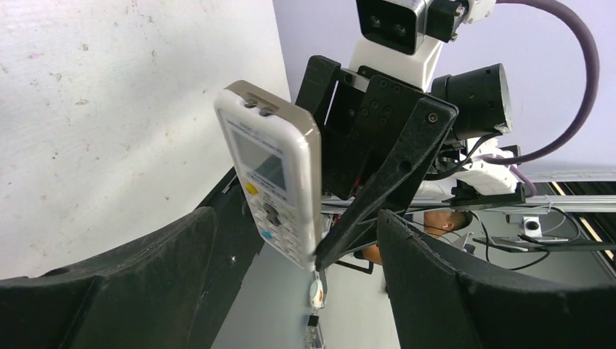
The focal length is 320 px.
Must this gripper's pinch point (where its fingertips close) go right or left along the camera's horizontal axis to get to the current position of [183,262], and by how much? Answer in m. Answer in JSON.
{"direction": "left", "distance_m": 0.038}

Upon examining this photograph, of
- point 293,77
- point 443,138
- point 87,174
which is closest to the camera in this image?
point 443,138

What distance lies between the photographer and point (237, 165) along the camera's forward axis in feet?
0.517

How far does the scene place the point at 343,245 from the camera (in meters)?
0.194

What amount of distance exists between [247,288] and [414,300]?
1.500 feet

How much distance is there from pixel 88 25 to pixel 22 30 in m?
0.053

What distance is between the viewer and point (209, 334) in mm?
400

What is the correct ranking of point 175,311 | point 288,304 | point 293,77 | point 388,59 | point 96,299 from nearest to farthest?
point 96,299, point 175,311, point 388,59, point 288,304, point 293,77

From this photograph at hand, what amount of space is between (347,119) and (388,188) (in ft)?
0.247

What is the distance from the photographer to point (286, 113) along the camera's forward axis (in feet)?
0.384

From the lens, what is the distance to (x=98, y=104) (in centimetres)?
26.1

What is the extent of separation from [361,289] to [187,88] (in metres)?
2.487

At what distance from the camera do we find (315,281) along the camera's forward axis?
860mm

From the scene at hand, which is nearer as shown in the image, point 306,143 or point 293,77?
point 306,143

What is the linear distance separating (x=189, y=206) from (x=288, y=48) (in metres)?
0.521

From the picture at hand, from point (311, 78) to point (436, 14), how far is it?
3.44 inches

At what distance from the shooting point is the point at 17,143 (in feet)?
0.668

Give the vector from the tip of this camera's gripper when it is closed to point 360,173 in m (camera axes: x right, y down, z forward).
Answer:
(0.047, -0.021, 0.091)

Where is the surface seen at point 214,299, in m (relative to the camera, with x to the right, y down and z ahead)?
(-0.121, 0.159, 0.414)

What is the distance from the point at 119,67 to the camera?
281 millimetres

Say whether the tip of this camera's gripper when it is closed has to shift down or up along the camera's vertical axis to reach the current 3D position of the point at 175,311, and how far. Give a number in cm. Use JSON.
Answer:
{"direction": "down", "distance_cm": 2.8}

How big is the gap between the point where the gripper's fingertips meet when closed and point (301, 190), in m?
0.019

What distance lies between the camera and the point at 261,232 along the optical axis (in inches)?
8.22

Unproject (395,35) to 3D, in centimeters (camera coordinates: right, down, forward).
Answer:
(5.7, -9.1, 20.1)

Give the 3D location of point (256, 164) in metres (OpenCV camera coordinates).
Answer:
(-0.022, -0.006, 0.141)

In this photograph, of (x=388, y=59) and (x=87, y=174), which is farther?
(x=87, y=174)

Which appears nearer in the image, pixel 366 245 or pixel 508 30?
pixel 366 245
